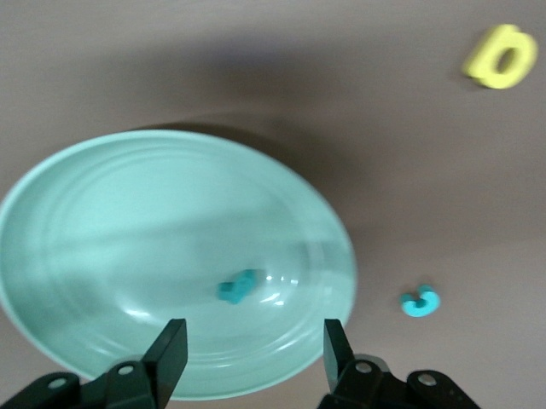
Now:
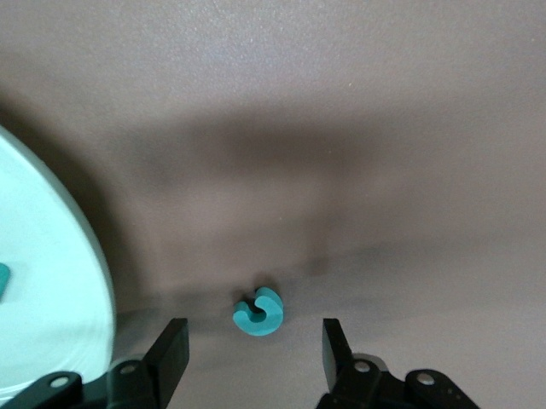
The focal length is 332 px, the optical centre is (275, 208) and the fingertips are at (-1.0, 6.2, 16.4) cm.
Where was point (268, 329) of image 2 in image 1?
[429, 310]
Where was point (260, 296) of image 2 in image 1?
[422, 291]
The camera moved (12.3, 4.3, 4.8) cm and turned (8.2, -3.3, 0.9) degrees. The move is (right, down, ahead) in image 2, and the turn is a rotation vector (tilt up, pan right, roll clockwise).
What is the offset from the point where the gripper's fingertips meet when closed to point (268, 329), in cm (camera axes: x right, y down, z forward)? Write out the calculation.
In image 1: (429, 310)
Lens distortion: small
With the camera's turn undone = (429, 310) rotated by (-8.2, 3.3, -0.9) degrees = (465, 366)
Shift in x = 465 - 268 = 197 px
Pixels from centre = 465 - 275 = 190 px
Depth = (focal length * move right - pixels from centre * move ahead) / shift = (332 * 12.3 - 190 * 4.8) / 197 = (4083.6 - 912) / 197 = 3171.6 / 197 = 16.1 cm
Right of the camera = (x - centre x) * depth / focal length = (268 - 275) * 16.1 / 332 = -0.3 cm
Down from the camera = (y - centre y) * depth / focal length = (329 - 208) * 16.1 / 332 = 5.9 cm
From the fingertips = (right, down, depth) - fingertips = (-0.3, 5.9, 16.1) - (-1.0, 6.2, 16.4) = (0.7, -0.3, -0.3) cm
Between the fingers? yes
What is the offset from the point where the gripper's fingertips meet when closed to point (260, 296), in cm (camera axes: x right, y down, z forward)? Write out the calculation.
In image 1: (422, 291)
Lens distortion: small
With the camera's turn undone = (422, 291) rotated by (-8.2, 3.3, -0.9) degrees = (455, 344)
Shift in x = 455 - 260 = 195 px
Pixels from centre = 455 - 275 = 180 px
Depth = (focal length * move right - pixels from centre * move ahead) / shift = (332 * 12.3 - 180 * 4.8) / 195 = (4083.6 - 864) / 195 = 3219.6 / 195 = 16.5 cm
Right of the camera = (x - centre x) * depth / focal length = (260 - 275) * 16.5 / 332 = -0.7 cm
Down from the camera = (y - centre y) * depth / focal length = (296 - 208) * 16.5 / 332 = 4.4 cm
From the fingertips = (right, down, depth) - fingertips = (-0.7, 4.4, 16.5) - (-1.0, 6.2, 16.4) = (0.3, -1.8, 0.1) cm
Between the fingers? maybe
